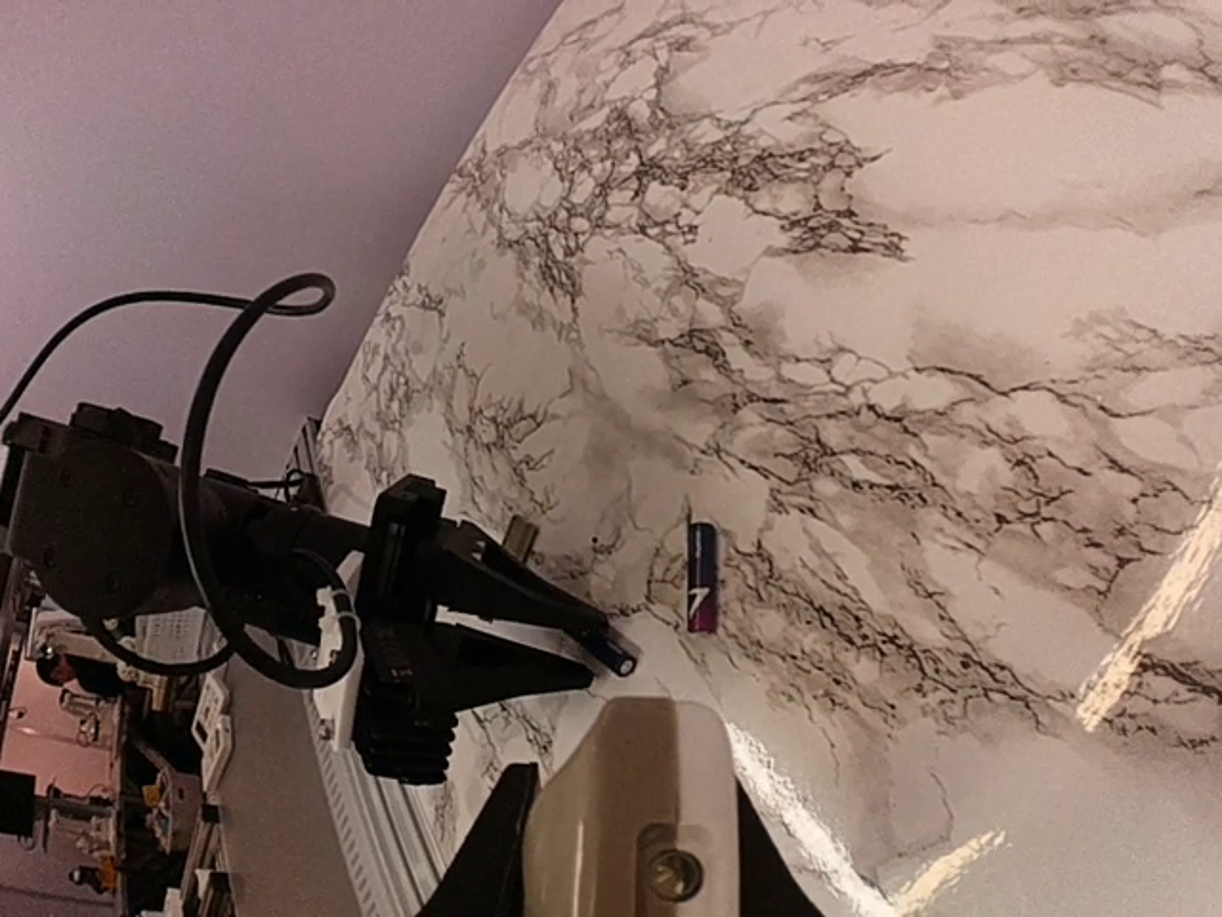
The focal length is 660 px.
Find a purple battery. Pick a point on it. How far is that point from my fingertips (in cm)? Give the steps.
Where the fingertips would meet: at (610, 782), depth ≈ 9.4 cm
Purple battery: at (701, 575), depth ≈ 24.6 cm
Ahead = object depth - fingertip depth = 24.6 - 9.4 = 15.2 cm
Right of the fingertips ≈ 3.8 cm
Down from the fingertips ≈ -0.5 cm
Straight-line distance = √(ahead² + right² + down²) = √(15.2² + 3.8² + (-0.5)²) = 15.7 cm
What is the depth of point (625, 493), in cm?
30.4
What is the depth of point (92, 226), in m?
0.54
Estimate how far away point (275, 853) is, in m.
0.52
